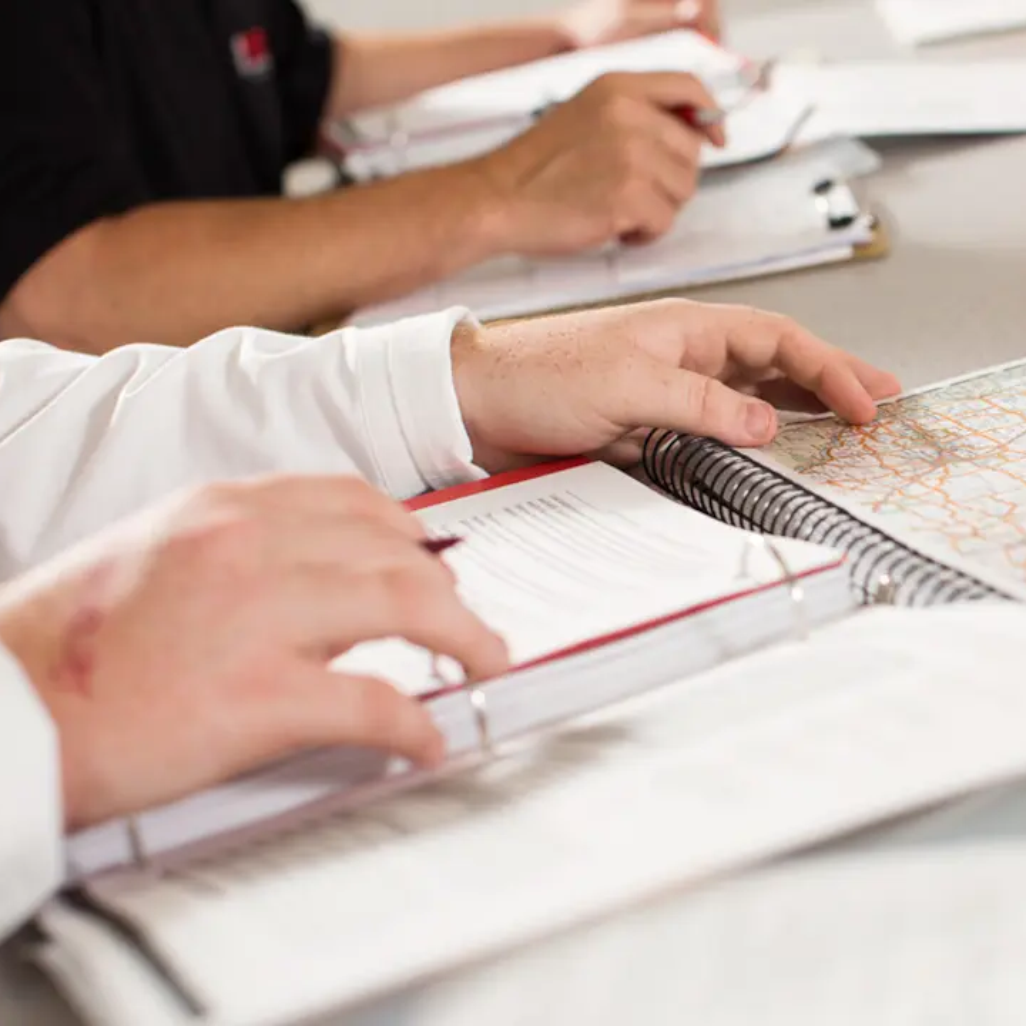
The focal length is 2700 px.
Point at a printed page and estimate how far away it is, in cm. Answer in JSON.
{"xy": [583, 566], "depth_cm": 82.9}
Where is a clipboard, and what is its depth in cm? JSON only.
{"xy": [679, 281], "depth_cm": 117.5}
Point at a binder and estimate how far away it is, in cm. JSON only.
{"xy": [480, 707], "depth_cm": 76.2}
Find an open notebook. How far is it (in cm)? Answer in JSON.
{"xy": [770, 104], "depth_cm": 142.9}
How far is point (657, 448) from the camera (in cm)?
93.3
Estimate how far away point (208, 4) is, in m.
1.48
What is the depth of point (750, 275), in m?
1.18
